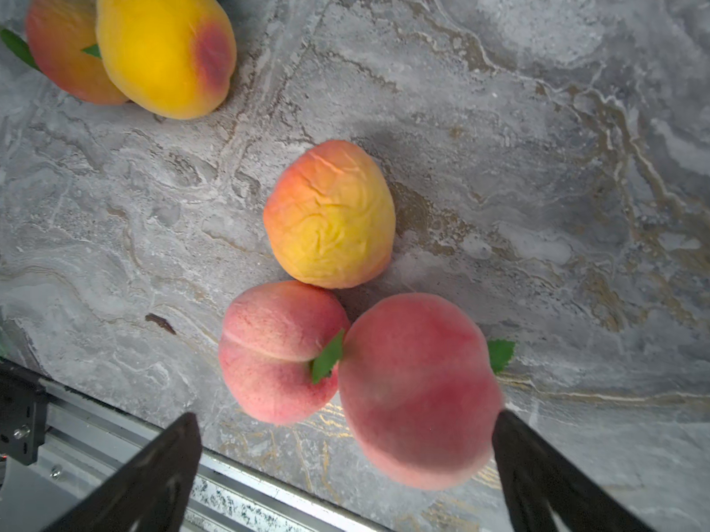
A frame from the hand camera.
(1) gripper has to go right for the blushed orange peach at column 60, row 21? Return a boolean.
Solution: false
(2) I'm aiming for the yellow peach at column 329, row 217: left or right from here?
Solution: left
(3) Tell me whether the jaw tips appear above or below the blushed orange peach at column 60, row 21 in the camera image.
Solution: In the camera image, the jaw tips are below the blushed orange peach at column 60, row 21.
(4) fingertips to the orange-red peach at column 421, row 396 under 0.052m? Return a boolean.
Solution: true
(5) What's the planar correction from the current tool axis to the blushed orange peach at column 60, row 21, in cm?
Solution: It's 19.8cm left and 13.4cm up in the gripper's frame.
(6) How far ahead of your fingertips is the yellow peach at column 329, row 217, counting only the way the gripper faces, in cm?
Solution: 6.6cm in the pointing direction.
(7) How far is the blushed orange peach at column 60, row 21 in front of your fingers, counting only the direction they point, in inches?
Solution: It's 7.2in.
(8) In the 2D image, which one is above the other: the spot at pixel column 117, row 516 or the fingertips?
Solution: The fingertips appear above the spot at pixel column 117, row 516 in the 2D image.
